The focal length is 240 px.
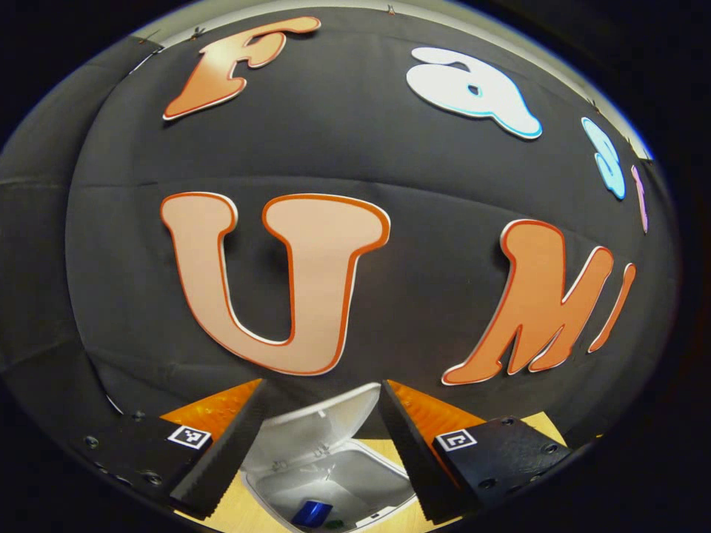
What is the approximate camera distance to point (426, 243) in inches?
10.69

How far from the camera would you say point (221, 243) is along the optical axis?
0.906 ft

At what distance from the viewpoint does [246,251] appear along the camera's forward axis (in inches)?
11.30

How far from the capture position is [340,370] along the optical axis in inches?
12.93

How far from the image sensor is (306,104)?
242mm

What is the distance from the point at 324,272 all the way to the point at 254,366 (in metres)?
0.253

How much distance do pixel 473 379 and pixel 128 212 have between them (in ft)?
2.259

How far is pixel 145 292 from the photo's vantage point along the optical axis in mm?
297

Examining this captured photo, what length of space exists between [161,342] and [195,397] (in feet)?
0.613

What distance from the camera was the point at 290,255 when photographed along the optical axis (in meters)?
0.261

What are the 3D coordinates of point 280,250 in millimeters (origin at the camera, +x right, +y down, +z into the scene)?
(-93, -23, 284)

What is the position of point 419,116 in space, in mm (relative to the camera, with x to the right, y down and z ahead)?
(89, -215, 238)

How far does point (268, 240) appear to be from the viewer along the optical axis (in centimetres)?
28.2

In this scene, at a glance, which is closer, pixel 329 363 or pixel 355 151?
pixel 355 151

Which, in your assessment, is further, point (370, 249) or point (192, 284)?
point (192, 284)

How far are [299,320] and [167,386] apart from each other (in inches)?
17.07

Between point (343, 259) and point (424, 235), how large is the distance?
0.331 ft

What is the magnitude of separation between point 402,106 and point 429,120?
0.131 feet

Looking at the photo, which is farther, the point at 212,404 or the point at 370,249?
the point at 370,249

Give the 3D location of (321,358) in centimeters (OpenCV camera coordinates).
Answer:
(-4.5, 14.6, 30.6)

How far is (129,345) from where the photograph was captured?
0.294 meters
